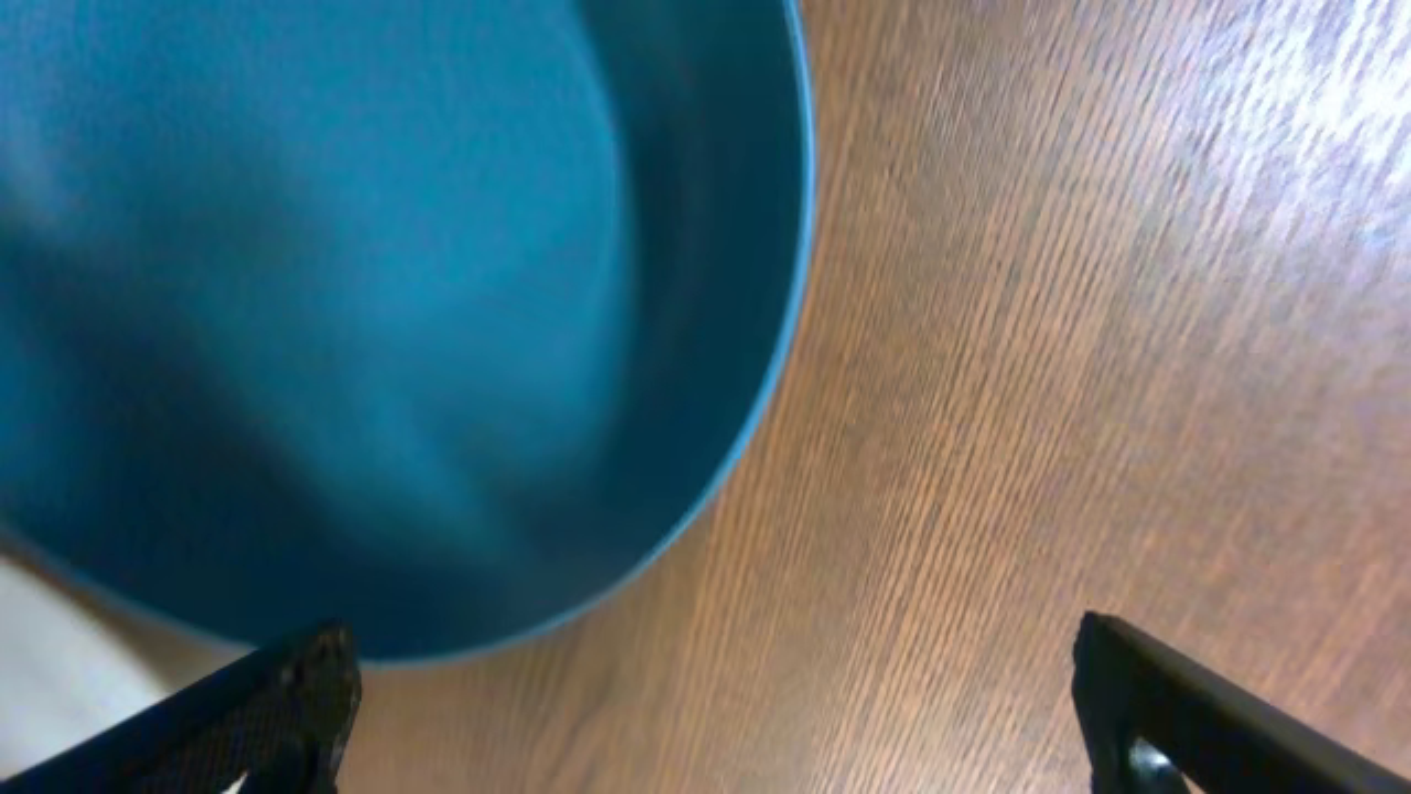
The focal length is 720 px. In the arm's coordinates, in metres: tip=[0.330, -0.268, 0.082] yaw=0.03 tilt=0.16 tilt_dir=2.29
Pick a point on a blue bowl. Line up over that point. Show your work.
Blue bowl: pixel (404, 232)
Where the gripper would land: (730, 472)
Offset right in the picture: about -0.083 m
Offset up in the picture: about 0.046 m
Picture right, in the arm's axes = (cos(yaw), sin(yaw)) = (cos(0.03), sin(0.03)) = (1.000, 0.030)
Picture up, in the arm's axes = (-sin(yaw), cos(yaw)) = (-0.030, 1.000)
Move = offset right * picture right + offset up * picture up = -0.083 * (1.000, 0.030) + 0.046 * (-0.030, 1.000) = (-0.084, 0.044) m
Goal = tip + move = (0.330, -0.268) + (-0.084, 0.044) = (0.246, -0.224) m
Distance to move = sqrt((-0.084)^2 + 0.044^2) = 0.095 m
Lined up before moving (within 0.02 m)? 0.095 >= 0.02, so no
